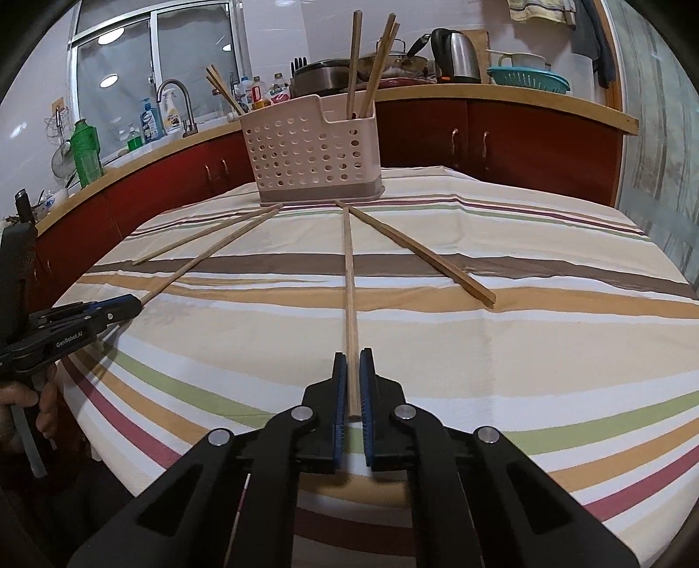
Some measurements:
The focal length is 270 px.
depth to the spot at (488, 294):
14.9 centimetres
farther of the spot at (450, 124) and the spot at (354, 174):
The spot at (450, 124)
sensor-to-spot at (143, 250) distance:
33.9 centimetres
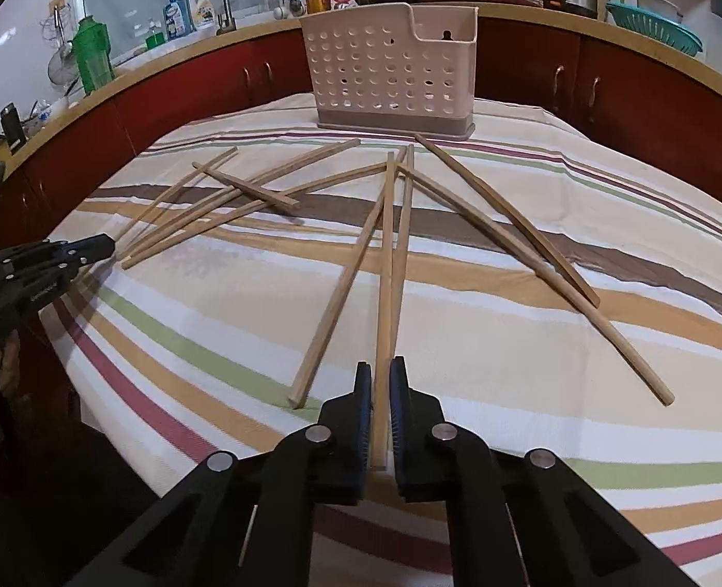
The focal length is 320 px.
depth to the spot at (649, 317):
12.4 centimetres
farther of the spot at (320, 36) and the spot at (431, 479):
The spot at (320, 36)
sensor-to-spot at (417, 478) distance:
6.5 centimetres
